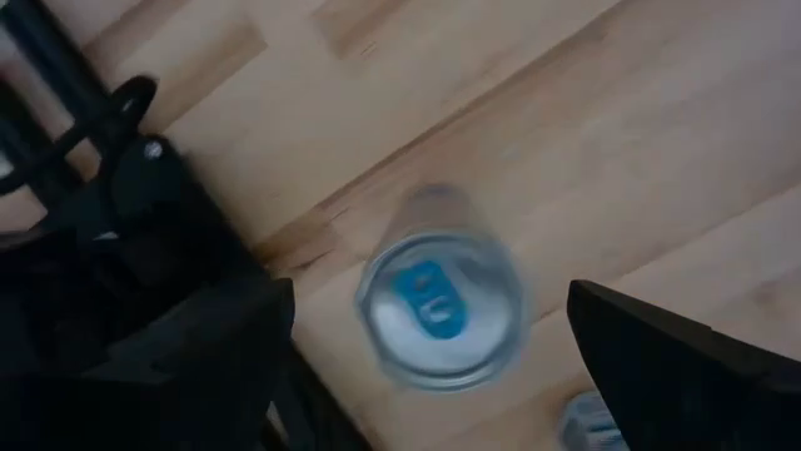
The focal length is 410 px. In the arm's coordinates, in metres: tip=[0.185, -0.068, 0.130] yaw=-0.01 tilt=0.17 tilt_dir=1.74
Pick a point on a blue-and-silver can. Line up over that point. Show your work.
Blue-and-silver can: at (438, 307)
Spot straight below the gripper: (438, 289)
Gap right in the image ≈ 0.000 m
Gap up in the image ≈ -0.005 m
Image right, in the arm's axes = (cos(yaw), sin(yaw)) = (cos(-0.01), sin(-0.01)) = (1.000, -0.010)
Image up, in the arm's axes = (-sin(yaw), cos(yaw)) = (0.010, 1.000)
Move = gap right × image right + gap up × image up = 0.000 × (1.000, -0.010) + (-0.005) × (0.010, 1.000) = (0.000, -0.005) m
Target = tip + move = (0.185, -0.068) + (0.000, -0.005) = (0.185, -0.073) m
Distance to move = √(0.000² + (-0.005)²) = 0.005 m
Lined up already (within 0.02 m)? 0.005 < 0.02, so yes
